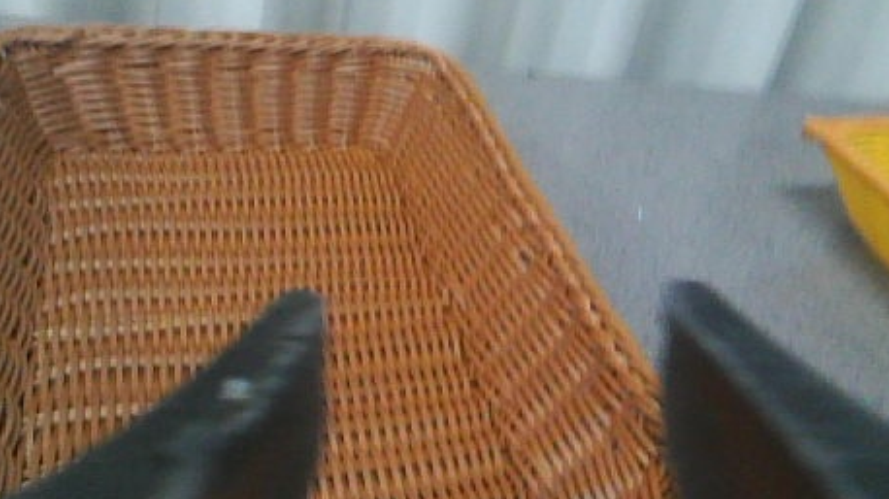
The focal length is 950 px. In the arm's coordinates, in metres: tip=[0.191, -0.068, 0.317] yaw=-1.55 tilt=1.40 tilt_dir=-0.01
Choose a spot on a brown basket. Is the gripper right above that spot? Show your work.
Brown basket: at (134, 183)
Where the gripper would land: below the image
Offset right in the image ≈ -0.120 m
Offset up in the image ≈ 0.298 m
Image right, in the arm's axes = (cos(yaw), sin(yaw)) = (cos(-1.55), sin(-1.55)) = (0.021, -1.000)
Image up, in the arm's axes = (-sin(yaw), cos(yaw)) = (1.000, 0.021)
Move = offset right × image right + offset up × image up = -0.120 × (0.021, -1.000) + 0.298 × (1.000, 0.021) = (0.295, 0.126) m
Goal = tip + move = (0.191, -0.068) + (0.295, 0.126) = (0.486, 0.058) m
Distance to move = √(0.295² + 0.126²) = 0.321 m
Lined up (within 0.02 m)? 0.321 ≥ 0.02, so no
